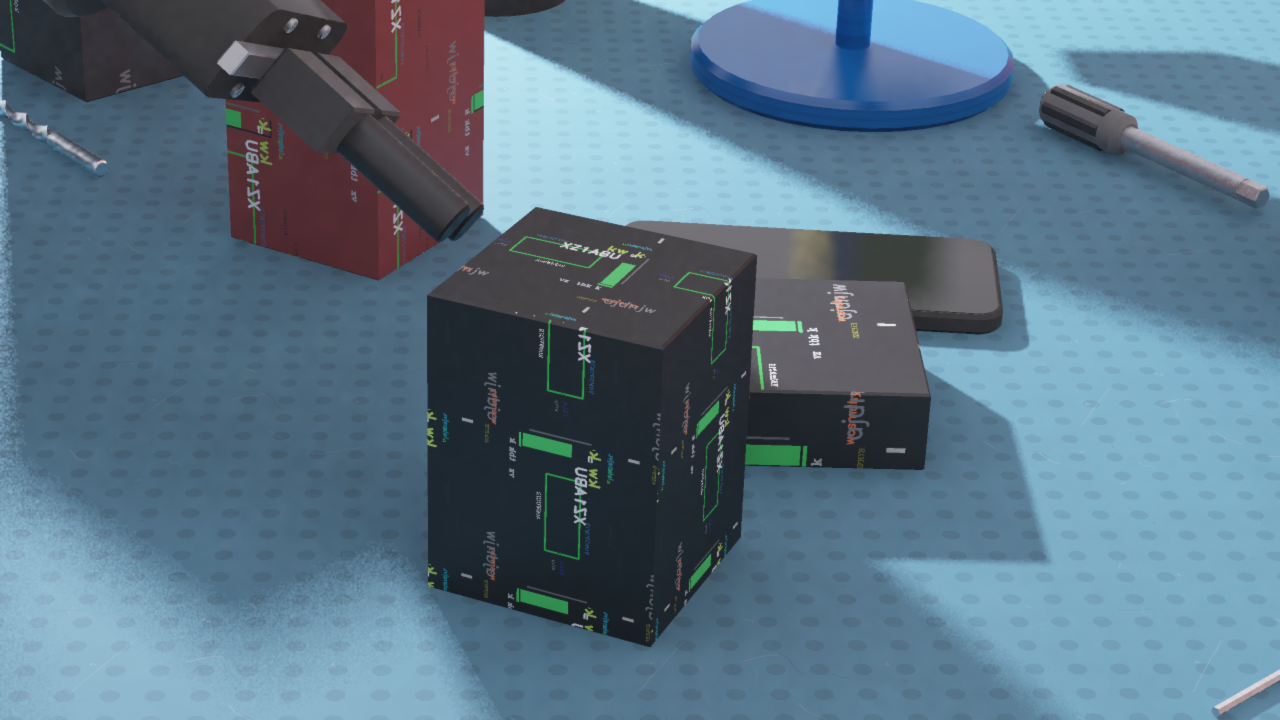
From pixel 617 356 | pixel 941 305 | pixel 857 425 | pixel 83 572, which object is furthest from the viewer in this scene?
pixel 941 305

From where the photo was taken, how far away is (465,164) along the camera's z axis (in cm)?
102.2

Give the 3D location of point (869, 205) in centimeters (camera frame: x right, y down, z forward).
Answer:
(9.2, -6.2, 106.7)

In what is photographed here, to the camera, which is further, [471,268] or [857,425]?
[857,425]

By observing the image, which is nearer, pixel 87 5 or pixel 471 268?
pixel 471 268

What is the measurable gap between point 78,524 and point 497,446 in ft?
0.486

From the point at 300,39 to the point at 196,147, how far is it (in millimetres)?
292

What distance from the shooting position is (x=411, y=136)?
0.983 metres

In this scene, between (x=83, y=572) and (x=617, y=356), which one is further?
(x=83, y=572)

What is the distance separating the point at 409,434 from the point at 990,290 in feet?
0.760

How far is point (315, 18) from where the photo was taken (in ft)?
2.663

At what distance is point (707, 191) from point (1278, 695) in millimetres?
383

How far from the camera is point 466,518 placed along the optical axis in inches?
30.88

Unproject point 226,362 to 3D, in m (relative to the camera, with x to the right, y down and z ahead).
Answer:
(-0.144, 0.001, 0.928)

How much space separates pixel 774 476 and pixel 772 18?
0.398m

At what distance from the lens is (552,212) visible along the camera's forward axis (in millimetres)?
809

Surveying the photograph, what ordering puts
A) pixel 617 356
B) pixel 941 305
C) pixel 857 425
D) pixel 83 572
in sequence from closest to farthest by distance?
pixel 617 356 < pixel 83 572 < pixel 857 425 < pixel 941 305

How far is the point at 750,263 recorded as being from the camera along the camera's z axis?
30.86 inches

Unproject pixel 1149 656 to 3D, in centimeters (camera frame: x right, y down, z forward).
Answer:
(14.9, 8.7, 78.1)

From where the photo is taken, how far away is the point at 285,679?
75.6 cm

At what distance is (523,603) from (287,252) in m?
0.264

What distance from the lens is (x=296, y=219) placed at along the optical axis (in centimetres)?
99.8

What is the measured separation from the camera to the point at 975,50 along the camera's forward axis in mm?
1188
